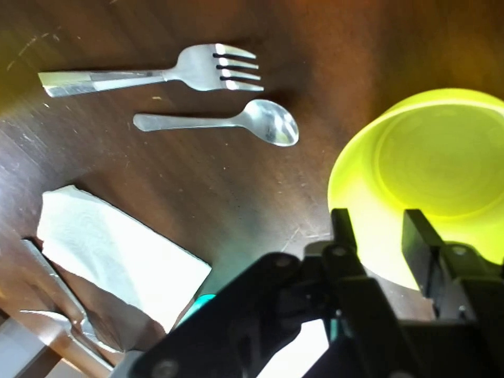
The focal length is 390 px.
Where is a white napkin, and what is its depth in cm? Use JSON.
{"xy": [101, 244], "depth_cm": 38.5}
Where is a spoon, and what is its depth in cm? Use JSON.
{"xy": [264, 117], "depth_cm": 24.9}
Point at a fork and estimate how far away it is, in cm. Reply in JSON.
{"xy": [206, 63], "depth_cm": 24.0}
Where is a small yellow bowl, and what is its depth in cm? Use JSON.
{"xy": [453, 158], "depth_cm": 23.0}
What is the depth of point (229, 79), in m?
0.24
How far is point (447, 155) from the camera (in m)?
0.23
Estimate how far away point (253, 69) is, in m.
0.24
